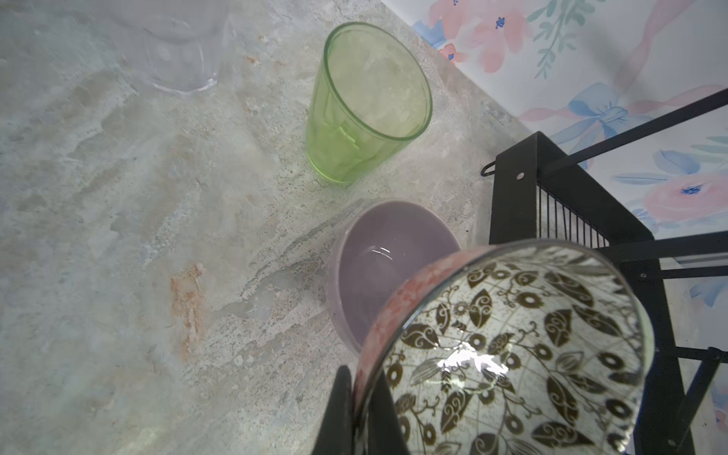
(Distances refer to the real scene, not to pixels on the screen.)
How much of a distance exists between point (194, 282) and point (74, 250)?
0.066m

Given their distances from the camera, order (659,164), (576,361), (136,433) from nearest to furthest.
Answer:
(576,361) → (136,433) → (659,164)

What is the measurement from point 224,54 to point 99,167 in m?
0.130

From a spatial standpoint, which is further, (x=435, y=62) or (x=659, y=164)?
(x=659, y=164)

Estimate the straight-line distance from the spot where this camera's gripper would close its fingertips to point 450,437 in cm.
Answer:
7.5

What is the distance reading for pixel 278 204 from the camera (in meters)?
0.211

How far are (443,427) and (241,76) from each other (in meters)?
0.283

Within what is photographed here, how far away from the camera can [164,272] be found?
0.168 metres

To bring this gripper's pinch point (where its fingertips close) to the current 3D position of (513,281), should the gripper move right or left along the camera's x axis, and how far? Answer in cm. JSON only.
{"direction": "right", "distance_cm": 7.7}

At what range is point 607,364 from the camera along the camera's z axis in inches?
4.68

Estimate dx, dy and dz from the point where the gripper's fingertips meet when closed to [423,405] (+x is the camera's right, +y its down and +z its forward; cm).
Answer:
(3.6, 3.5, 4.2)

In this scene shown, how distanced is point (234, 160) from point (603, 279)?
0.237 metres

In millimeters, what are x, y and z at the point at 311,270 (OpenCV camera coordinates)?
(-39, 29, 211)

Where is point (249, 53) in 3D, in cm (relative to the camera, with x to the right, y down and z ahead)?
(-10.0, -15.4, 23.3)

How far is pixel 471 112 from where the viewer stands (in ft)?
1.196

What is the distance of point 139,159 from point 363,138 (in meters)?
0.156

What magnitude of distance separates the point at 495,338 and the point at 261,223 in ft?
0.574

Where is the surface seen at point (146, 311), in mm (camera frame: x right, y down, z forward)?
(-133, 46, 160)

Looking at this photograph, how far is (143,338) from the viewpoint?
0.512 ft

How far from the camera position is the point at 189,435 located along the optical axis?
0.155 meters

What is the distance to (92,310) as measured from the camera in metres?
0.149

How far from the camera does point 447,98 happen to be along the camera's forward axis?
1.142ft

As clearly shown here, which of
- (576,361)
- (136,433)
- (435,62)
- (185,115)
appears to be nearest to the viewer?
(576,361)

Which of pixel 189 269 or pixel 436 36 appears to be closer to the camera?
pixel 189 269

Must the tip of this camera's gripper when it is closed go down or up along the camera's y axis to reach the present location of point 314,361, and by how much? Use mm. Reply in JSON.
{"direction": "down", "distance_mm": 41}

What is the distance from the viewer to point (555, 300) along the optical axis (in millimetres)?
121
